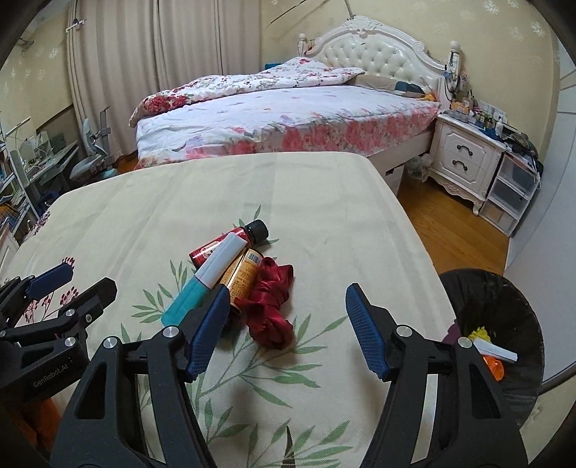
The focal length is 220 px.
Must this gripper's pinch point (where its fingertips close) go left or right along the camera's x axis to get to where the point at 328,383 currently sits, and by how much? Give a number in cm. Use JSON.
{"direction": "right", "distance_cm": 2.3}

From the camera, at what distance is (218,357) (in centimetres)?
12.6

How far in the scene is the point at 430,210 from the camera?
1.192m

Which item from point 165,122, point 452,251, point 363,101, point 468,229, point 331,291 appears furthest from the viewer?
point 468,229

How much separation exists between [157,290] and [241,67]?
3.065 metres

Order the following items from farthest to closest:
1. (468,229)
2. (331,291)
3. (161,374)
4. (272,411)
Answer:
(468,229) > (331,291) > (272,411) > (161,374)

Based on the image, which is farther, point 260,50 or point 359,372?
point 260,50

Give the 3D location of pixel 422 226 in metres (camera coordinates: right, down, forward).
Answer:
(0.758, -0.034, 1.101)

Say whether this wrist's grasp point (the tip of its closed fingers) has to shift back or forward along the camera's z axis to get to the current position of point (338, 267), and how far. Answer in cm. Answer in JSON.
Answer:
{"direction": "forward", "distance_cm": 4.9}

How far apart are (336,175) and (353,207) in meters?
0.072

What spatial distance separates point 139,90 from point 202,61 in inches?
31.96

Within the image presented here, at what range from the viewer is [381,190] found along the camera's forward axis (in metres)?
0.258

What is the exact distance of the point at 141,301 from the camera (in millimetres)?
156

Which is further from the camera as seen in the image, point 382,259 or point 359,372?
point 382,259

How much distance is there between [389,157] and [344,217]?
945mm

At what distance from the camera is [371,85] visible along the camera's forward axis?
134.3 cm

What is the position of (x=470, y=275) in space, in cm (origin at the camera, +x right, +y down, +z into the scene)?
(26.6, 6.3, 24.0)

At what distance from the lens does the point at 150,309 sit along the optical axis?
0.151 metres

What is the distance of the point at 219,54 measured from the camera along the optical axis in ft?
6.470

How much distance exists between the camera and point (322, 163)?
0.311 meters

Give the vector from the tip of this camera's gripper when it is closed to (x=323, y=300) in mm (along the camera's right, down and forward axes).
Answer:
(24, 14, 28)

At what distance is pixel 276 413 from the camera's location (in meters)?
0.099

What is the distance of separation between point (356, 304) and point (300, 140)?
59.0cm

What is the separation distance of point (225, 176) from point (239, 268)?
7.26 inches

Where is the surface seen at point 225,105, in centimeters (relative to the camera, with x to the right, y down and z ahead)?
(-26.2, -52.3, 78.4)

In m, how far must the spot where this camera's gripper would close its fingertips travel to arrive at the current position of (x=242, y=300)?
0.033

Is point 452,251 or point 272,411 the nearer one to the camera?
point 272,411
